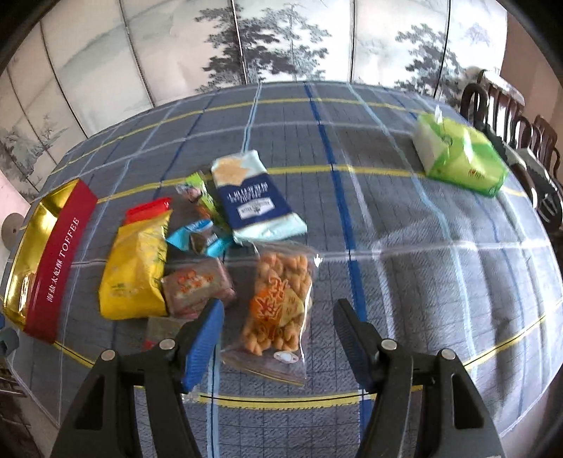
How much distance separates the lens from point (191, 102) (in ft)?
1.297

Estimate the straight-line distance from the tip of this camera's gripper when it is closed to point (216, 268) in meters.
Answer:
0.051

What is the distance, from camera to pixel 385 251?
0.542ft

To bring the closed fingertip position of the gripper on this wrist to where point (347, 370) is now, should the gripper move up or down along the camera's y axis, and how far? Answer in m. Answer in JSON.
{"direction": "down", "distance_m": 0.049}

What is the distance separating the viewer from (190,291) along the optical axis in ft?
0.458

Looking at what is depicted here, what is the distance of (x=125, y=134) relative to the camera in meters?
0.371

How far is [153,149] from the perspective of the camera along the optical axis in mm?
295

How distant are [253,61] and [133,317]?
38.49 inches

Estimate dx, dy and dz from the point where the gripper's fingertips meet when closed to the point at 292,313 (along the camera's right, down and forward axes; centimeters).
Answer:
(0.6, -0.3, -2.8)

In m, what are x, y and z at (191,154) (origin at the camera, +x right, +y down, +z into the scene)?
(-0.120, -0.124, 0.266)

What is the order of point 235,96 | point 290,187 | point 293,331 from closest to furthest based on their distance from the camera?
point 293,331, point 290,187, point 235,96

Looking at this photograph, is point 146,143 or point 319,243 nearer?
point 319,243

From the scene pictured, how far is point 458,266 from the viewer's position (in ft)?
0.477

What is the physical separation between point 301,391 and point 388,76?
1.214 metres

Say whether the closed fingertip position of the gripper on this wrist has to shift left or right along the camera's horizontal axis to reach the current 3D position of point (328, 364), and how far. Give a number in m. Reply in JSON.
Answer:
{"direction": "right", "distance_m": 0.033}

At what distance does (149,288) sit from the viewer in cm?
13.8

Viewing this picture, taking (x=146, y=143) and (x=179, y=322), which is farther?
(x=146, y=143)

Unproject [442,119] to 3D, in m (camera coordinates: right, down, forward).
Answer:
(0.209, -0.157, 0.179)

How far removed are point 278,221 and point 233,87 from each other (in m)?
0.455

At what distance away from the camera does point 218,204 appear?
19.4 centimetres

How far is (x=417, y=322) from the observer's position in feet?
0.425

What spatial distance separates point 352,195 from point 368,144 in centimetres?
11.0

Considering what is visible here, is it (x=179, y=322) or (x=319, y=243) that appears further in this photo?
(x=319, y=243)

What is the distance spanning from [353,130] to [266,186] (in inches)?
7.12

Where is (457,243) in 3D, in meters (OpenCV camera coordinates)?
(0.174, 0.000, 0.156)

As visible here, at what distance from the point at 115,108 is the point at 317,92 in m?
1.083

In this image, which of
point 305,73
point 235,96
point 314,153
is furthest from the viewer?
point 305,73
